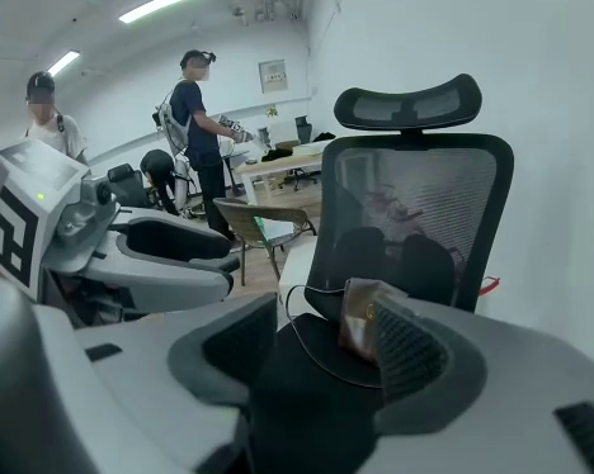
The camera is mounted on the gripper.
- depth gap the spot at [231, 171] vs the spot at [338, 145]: 253.6 centimeters
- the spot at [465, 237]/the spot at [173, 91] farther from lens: The spot at [173, 91]
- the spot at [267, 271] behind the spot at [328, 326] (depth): 90.9 centimeters
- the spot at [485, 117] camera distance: 39.0 centimeters
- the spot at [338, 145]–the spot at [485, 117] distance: 56.0 centimeters
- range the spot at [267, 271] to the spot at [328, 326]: 96.0 centimeters
